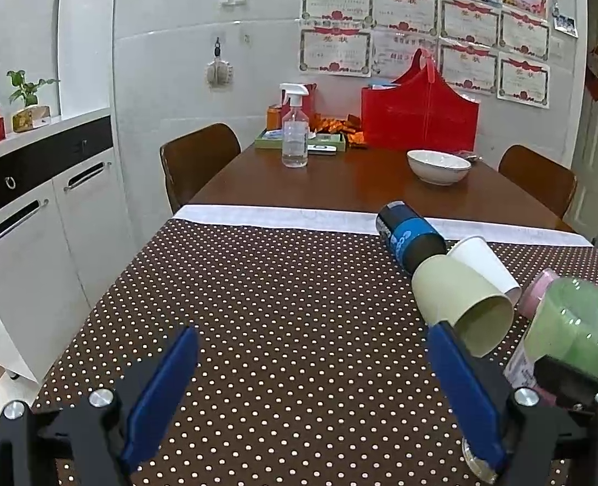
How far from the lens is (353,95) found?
3.926ft

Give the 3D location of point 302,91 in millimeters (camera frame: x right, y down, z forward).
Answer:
(7, -370, 768)

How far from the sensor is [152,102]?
1257 mm

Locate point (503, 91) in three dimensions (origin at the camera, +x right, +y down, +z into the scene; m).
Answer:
(0.844, -0.626, 1.108)

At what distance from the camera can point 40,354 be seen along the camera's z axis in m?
0.885

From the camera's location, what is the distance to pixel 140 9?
3.465ft

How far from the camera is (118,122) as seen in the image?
4.278 ft

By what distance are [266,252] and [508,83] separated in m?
1.289

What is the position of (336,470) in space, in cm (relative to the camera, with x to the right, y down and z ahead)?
(2.5, 16.2, 20.0)

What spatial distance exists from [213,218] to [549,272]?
0.507 meters

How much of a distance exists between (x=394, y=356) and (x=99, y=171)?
54.94 inches

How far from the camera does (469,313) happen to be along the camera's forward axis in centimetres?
31.9

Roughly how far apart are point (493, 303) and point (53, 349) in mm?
1329

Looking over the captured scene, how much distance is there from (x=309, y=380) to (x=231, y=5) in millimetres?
1324

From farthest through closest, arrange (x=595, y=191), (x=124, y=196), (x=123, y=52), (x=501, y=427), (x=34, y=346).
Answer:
(x=595, y=191)
(x=124, y=196)
(x=123, y=52)
(x=34, y=346)
(x=501, y=427)

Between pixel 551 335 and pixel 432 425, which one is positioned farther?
pixel 432 425

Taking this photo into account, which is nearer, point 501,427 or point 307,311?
point 501,427

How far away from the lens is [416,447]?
21.3cm

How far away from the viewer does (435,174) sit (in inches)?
29.05

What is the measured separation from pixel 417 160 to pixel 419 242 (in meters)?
0.440

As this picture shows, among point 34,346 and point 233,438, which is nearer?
point 233,438

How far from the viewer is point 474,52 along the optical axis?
41.42 inches

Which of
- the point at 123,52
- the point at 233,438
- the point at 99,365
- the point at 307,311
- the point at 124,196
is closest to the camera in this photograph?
the point at 233,438
